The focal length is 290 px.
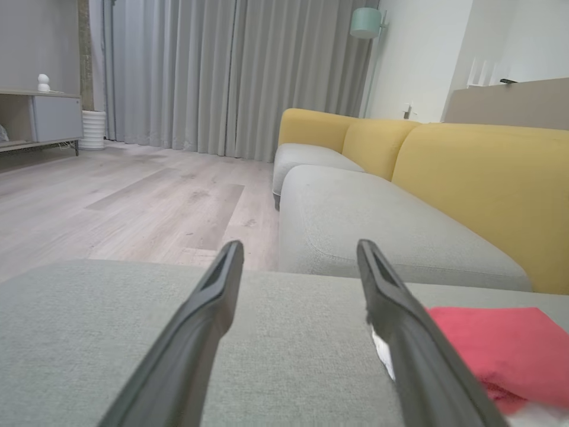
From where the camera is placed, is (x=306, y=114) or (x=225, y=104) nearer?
(x=306, y=114)

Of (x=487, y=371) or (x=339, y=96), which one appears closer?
(x=487, y=371)

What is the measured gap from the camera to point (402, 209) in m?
0.884

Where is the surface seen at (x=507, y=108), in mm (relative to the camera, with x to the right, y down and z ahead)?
(994, -469, 1238)

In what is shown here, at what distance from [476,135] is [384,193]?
38.3 cm

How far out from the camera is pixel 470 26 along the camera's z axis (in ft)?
5.198

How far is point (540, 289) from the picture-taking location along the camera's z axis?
645mm

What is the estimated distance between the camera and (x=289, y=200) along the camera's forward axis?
1080 mm

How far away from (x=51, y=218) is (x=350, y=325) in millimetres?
1518

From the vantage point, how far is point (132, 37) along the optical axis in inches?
126.30

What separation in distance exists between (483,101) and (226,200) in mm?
1551

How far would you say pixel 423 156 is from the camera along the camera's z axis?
1.316 m

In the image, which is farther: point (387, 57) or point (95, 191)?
point (387, 57)

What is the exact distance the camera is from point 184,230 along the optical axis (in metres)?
1.393

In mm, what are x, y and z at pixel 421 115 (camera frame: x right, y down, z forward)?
(947, -679, 1975)

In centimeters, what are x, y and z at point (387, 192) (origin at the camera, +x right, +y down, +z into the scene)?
(40.5, -8.3, 112.1)

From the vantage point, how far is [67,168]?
83.28 inches

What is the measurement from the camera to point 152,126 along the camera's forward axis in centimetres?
347.5

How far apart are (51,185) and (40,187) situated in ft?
0.197

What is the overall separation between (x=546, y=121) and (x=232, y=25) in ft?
10.356

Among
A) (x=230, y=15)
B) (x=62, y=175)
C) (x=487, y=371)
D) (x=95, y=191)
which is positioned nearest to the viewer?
(x=487, y=371)

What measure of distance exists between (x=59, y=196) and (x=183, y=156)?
65.56 inches

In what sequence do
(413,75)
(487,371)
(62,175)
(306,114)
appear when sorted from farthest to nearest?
1. (306,114)
2. (413,75)
3. (62,175)
4. (487,371)
